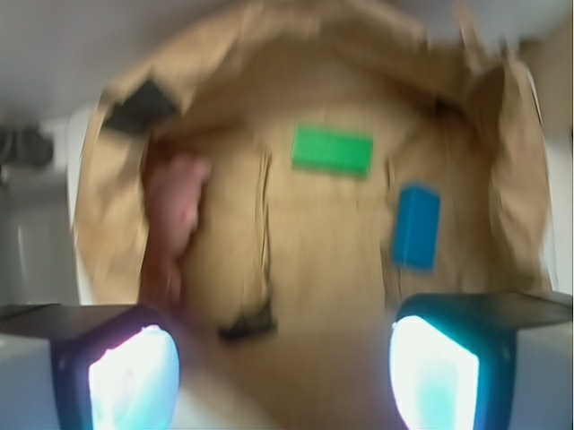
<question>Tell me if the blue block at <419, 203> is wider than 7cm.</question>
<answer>no</answer>
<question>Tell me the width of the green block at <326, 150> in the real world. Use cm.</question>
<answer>That'd be about 3.2cm.</answer>
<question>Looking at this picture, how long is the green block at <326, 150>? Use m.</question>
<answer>around 0.062m</answer>
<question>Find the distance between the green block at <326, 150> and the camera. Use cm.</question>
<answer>The green block at <326, 150> sits about 23.2cm away.</answer>
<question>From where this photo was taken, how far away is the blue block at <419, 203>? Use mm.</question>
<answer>Its depth is about 218mm.</answer>
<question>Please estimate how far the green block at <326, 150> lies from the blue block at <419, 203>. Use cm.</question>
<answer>Around 8.1cm, point to point.</answer>
